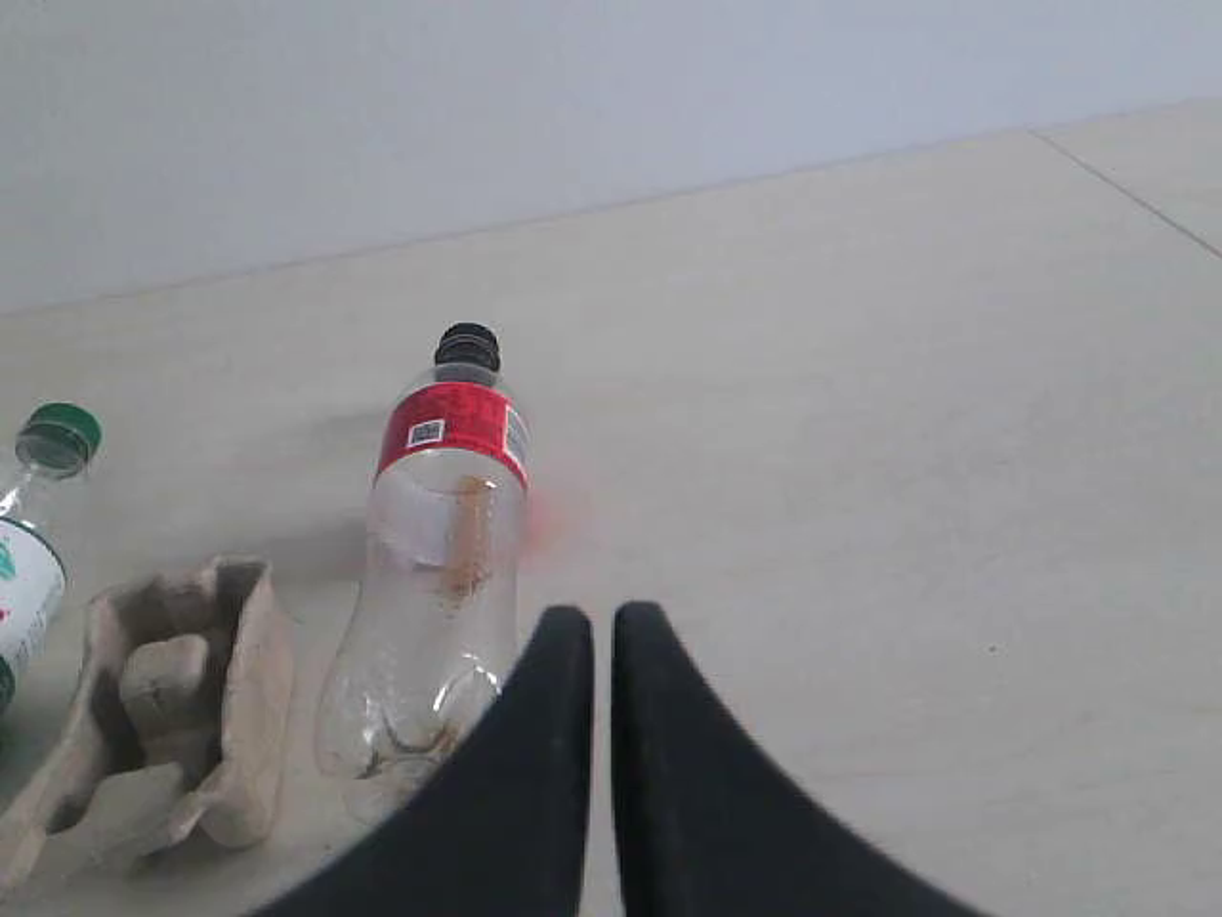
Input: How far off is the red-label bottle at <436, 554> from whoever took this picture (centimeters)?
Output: 36.5 cm
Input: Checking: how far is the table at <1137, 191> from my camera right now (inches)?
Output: 22.4 in
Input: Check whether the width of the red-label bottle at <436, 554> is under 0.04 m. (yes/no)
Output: No
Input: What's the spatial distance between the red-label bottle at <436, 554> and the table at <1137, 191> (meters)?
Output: 0.473 m
